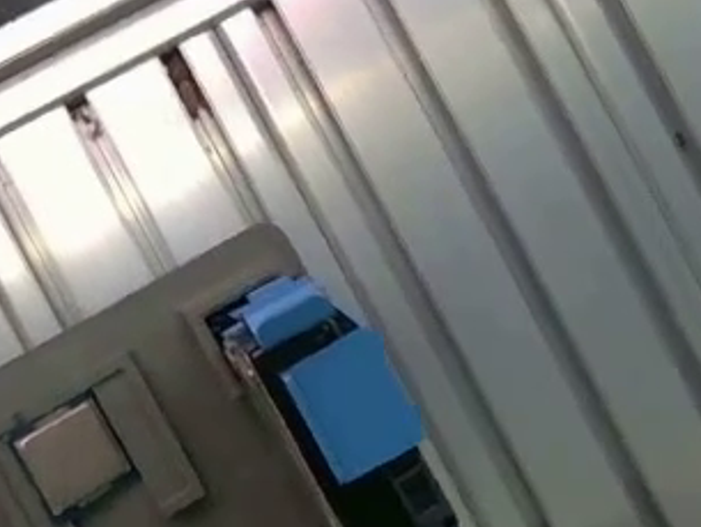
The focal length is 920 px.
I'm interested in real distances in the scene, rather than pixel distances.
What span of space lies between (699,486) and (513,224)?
0.12 meters

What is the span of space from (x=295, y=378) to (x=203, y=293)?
0.15 metres

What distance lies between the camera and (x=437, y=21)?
0.36m

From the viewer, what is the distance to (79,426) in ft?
1.03

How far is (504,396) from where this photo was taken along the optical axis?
1.181ft

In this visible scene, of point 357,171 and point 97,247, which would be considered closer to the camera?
point 97,247

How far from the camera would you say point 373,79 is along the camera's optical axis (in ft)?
1.17

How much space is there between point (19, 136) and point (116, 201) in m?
0.04

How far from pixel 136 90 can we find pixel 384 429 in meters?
0.20

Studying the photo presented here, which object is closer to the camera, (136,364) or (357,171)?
(136,364)

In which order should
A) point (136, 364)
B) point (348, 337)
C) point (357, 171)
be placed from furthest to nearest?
point (357, 171) → point (136, 364) → point (348, 337)

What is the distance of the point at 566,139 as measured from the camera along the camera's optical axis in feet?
1.21

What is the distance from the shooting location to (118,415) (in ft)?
1.04

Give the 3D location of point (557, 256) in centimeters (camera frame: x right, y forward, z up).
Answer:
(7.7, 36.6, 0.3)

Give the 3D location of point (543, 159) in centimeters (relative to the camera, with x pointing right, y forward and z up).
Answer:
(7.2, 36.7, 4.0)

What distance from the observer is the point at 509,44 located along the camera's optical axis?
0.37 meters

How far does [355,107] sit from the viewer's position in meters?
0.35
